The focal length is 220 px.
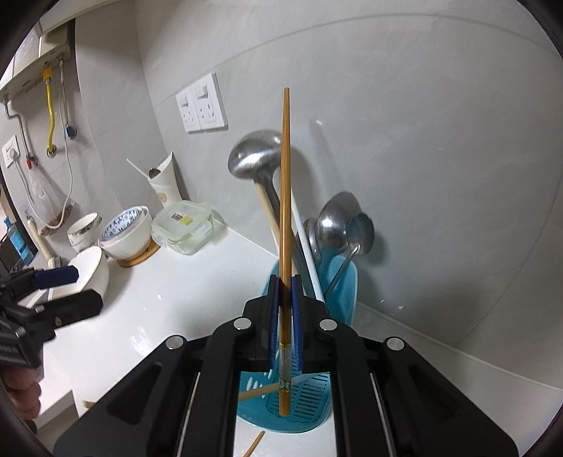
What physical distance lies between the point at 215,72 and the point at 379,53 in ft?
0.759

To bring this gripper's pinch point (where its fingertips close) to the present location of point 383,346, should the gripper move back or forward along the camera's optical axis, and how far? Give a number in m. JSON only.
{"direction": "back", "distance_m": 0.068}

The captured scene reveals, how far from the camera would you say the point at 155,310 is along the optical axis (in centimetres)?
33.6

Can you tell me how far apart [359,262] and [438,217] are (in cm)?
11.9

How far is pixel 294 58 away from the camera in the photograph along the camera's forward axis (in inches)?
6.12

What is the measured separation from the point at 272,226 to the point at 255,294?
188 millimetres

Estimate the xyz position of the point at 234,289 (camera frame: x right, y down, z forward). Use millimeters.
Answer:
(-90, 105, 357)

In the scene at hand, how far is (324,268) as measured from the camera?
209mm

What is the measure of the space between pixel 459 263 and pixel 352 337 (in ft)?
0.517

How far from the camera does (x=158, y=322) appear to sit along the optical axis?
1.031 feet

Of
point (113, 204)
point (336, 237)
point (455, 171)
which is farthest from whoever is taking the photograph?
point (113, 204)

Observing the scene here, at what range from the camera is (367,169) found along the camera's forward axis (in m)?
0.179

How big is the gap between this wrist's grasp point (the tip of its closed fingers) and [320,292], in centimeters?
8.4

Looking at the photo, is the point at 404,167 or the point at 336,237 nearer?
the point at 404,167

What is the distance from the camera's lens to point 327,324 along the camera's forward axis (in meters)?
0.075

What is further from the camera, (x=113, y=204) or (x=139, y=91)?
(x=113, y=204)

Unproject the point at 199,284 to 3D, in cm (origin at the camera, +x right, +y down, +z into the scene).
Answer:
(-16.5, 10.5, 37.8)

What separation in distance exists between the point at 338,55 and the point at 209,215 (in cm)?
41.4

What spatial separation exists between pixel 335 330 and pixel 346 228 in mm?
132

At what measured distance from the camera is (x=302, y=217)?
0.921 ft

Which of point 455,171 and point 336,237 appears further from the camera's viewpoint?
point 336,237

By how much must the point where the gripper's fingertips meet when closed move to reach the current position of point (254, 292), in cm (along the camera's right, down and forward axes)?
(-5.4, 6.9, 21.7)

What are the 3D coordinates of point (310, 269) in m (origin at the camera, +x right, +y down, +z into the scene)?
(0.023, 0.039, 0.200)

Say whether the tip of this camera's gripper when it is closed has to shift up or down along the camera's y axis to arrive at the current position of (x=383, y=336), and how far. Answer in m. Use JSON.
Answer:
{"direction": "down", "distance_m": 0.108}

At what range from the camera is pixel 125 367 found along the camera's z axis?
234 millimetres

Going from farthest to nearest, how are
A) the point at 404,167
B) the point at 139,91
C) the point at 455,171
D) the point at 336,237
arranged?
the point at 139,91, the point at 336,237, the point at 404,167, the point at 455,171

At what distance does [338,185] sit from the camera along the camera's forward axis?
0.212 metres
